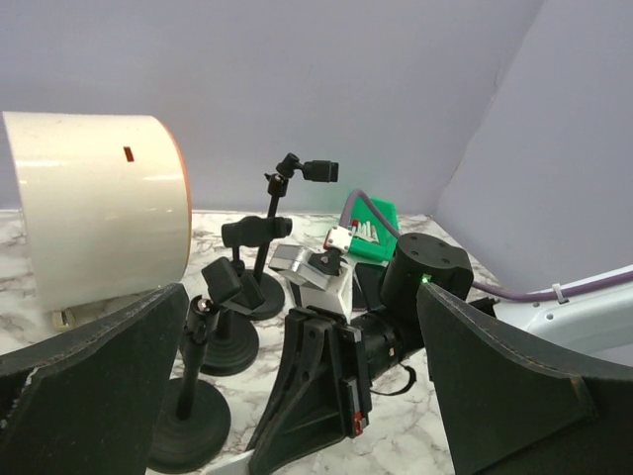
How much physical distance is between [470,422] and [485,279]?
0.933 meters

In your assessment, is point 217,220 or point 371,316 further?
point 217,220

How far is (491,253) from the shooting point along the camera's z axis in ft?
3.372

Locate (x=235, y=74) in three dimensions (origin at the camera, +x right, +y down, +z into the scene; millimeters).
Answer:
(-152, -304, 699)

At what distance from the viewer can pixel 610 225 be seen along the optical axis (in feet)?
2.576

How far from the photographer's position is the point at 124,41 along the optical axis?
1.957ft

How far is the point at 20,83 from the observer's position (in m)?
0.576

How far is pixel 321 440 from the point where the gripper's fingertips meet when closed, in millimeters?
211

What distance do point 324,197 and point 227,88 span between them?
36.0 centimetres

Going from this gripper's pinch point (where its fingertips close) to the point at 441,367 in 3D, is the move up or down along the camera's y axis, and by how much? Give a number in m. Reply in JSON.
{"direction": "down", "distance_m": 0.020}

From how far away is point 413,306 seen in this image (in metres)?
0.340

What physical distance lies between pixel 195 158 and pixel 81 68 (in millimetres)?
234

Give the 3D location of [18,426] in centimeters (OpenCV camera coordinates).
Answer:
(-5.2, 3.2, 6.6)

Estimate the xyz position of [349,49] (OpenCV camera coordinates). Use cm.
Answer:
(5.9, -37.9, 75.9)

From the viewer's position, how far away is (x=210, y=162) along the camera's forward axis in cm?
78.2

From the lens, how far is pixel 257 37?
67.5 centimetres

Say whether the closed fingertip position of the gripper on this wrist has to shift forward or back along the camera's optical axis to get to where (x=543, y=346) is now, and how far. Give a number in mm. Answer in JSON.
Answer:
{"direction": "back", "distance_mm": 65}

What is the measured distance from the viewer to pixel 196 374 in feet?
1.275

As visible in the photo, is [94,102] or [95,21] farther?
[94,102]

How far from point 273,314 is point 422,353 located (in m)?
0.268

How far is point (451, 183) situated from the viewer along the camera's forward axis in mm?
1134

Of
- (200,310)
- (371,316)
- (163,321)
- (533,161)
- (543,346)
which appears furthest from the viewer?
(533,161)

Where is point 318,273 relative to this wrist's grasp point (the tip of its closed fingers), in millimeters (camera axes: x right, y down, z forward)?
(6, 6, 164)

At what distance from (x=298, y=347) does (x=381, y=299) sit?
0.092 metres

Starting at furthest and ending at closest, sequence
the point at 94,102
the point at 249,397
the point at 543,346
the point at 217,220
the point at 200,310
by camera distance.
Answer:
the point at 217,220
the point at 94,102
the point at 249,397
the point at 200,310
the point at 543,346

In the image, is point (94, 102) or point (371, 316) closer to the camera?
point (371, 316)

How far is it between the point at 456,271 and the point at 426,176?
80.2cm
